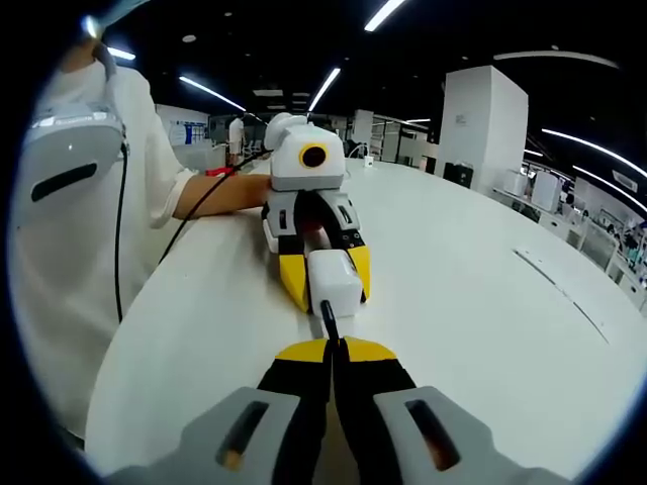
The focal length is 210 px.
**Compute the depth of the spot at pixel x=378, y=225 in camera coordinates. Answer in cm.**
34.6 centimetres

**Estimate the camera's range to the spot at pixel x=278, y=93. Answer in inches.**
188.9 inches

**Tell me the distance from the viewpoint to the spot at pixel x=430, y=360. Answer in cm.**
12.5 centimetres

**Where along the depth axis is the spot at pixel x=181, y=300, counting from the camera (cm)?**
14.7 centimetres

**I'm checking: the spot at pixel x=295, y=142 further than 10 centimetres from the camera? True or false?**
True

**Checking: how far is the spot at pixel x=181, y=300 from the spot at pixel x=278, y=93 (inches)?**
259.2 inches

